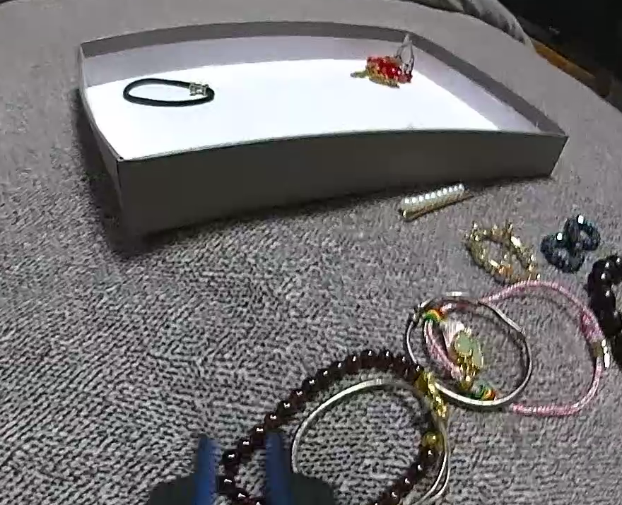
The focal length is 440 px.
Is it the case that the pale charm located at (466, 355) lies farther from the camera than the grey tray located at (314, 171)?
Answer: no
Estimate the distance between the camera and the point at (458, 162).
Answer: 8.8 inches
Judge whether the red ornament located at (389, 69) lies more than 5.7 inches away from the camera.
Answer: yes
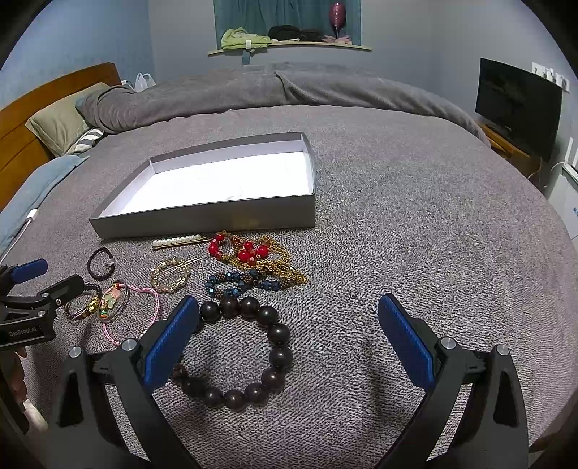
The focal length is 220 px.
Is it the case that the shallow grey box located at (202, 218) lies farther from the camera than the point at (203, 166)?
Answer: no
Estimate the distance between the camera and the pearl clip located at (177, 241).
Answer: 8.3 inches
Judge whether the point at (431, 344) lies more than 6 inches away from the camera.
Answer: no
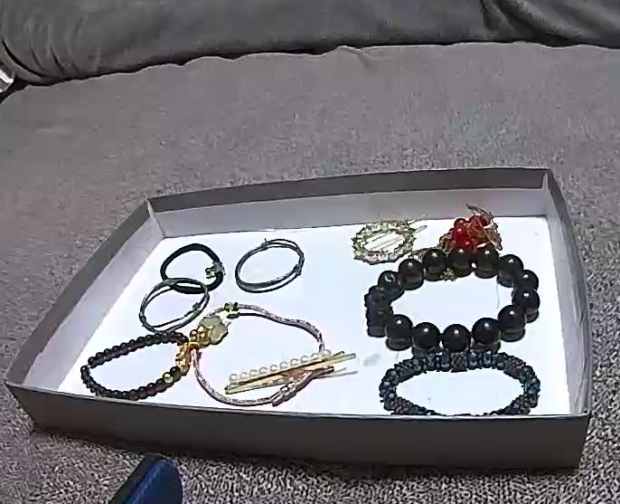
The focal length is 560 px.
Is it the case that the point at (527, 259) lies farther from the camera than the shallow tray located at (314, 432)?
Answer: yes
Estimate the distance between the camera and the point at (32, 65).
Answer: 39.2 inches
Judge whether the point at (42, 194) lies more than 10 inches away from the camera.
Answer: yes
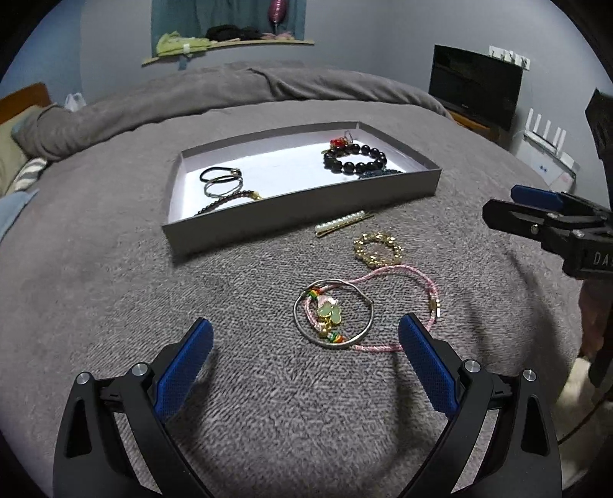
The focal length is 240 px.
Is it the case that the blanket located at (153, 307) lies farther from the camera than the grey tray located at (291, 218)?
Answer: no
Estimate the distance between the camera and the point at (353, 373).
Answer: 4.5 inches
Judge whether the pearl hairpin located at (341, 225) lies more than 11 inches away from the camera.
Answer: no
